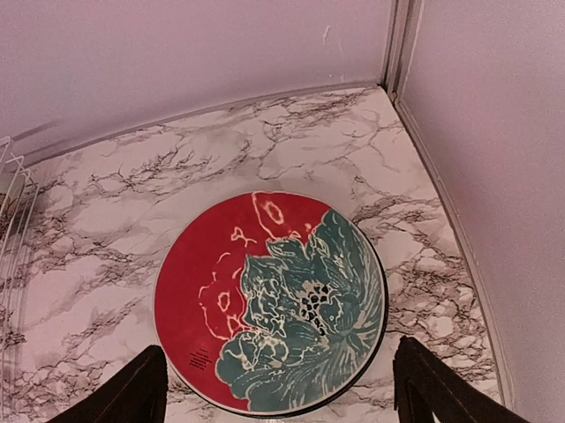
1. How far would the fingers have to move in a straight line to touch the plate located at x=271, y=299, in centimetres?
roughly 18.4 centimetres
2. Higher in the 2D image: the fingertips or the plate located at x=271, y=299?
the plate located at x=271, y=299
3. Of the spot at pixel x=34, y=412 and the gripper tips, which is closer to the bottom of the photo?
the spot at pixel x=34, y=412
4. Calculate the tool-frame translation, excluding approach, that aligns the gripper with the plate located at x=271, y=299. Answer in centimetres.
0.4 centimetres to the left, 10.8 centimetres down
